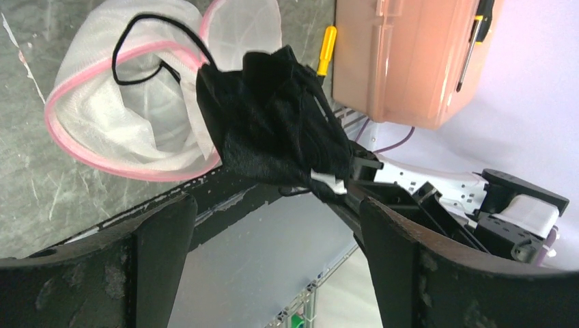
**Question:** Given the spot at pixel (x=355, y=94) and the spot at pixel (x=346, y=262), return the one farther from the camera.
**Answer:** spot at pixel (x=346, y=262)

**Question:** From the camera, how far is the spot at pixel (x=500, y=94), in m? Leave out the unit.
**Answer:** 0.567

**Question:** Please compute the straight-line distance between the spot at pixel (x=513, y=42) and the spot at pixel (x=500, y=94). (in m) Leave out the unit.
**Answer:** 0.095

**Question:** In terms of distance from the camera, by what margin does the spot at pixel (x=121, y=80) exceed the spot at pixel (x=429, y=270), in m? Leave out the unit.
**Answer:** 0.229

